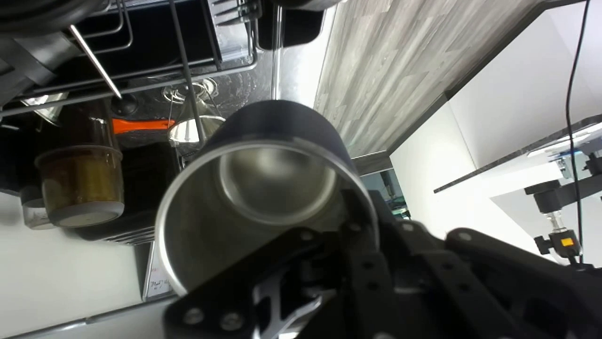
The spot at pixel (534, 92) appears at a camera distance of 2391 mm.
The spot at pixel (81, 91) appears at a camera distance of 305 mm.
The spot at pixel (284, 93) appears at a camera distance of 774 mm.
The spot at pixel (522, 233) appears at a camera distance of 2774 mm.
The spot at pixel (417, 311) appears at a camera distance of 88 mm.
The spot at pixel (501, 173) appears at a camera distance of 2777 mm.
